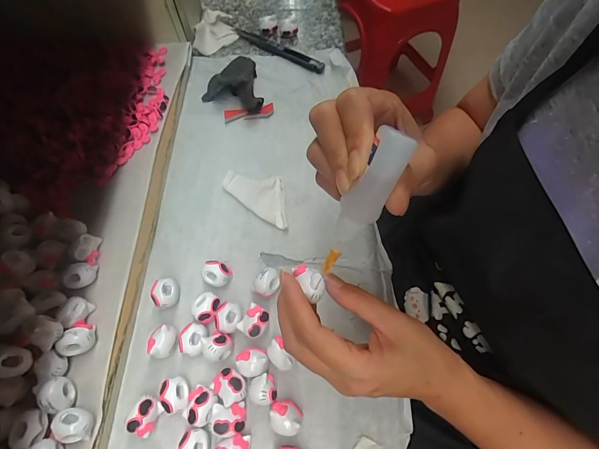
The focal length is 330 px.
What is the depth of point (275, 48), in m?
0.437
